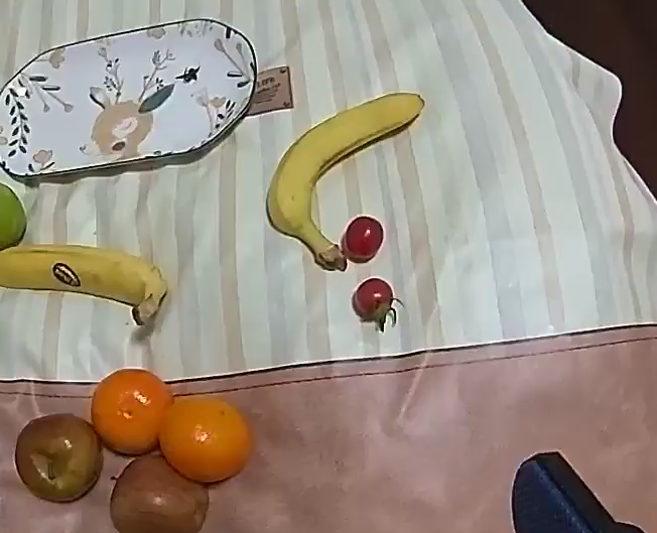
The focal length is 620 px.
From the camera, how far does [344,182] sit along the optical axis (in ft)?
1.526

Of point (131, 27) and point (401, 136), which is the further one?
point (131, 27)

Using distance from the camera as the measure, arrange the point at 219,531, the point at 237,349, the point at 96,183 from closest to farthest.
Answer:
1. the point at 219,531
2. the point at 237,349
3. the point at 96,183

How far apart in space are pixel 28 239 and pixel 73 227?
41mm

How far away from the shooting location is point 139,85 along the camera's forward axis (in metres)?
0.542

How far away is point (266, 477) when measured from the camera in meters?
0.392

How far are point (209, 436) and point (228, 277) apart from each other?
11.9 cm

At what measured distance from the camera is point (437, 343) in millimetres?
421

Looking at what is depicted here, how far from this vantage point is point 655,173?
1471 mm

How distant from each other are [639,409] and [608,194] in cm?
16.3

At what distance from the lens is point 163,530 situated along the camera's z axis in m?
0.368

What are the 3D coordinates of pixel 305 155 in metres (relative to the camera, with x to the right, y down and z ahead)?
(-0.017, -0.084, 0.466)

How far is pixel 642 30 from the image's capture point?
175.8 centimetres

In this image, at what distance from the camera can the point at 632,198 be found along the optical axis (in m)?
0.452

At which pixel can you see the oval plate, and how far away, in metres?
(57,78), 0.549 metres

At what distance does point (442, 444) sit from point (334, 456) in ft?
0.242

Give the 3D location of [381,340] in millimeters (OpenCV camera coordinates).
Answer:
(37, 50, 423)

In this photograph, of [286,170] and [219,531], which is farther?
[286,170]
